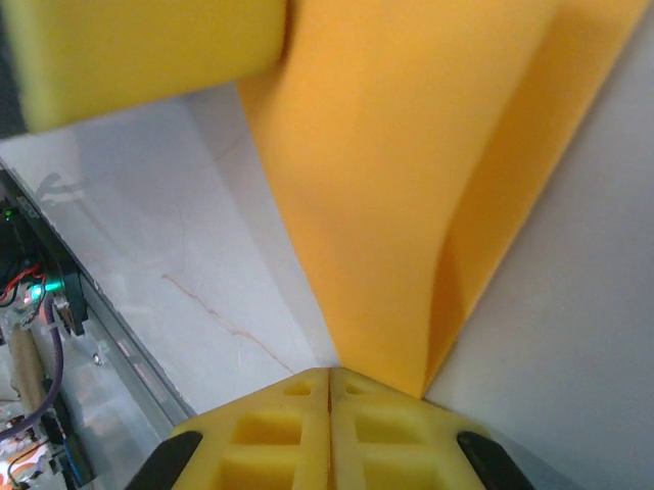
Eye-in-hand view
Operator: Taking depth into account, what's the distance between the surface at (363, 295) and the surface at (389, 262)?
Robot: About 1 cm
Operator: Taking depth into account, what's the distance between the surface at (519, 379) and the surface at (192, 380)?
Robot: About 14 cm
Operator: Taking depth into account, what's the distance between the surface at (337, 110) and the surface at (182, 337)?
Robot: About 13 cm
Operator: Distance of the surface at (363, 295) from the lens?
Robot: About 8 cm
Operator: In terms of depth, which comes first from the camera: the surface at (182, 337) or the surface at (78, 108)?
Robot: The surface at (78, 108)
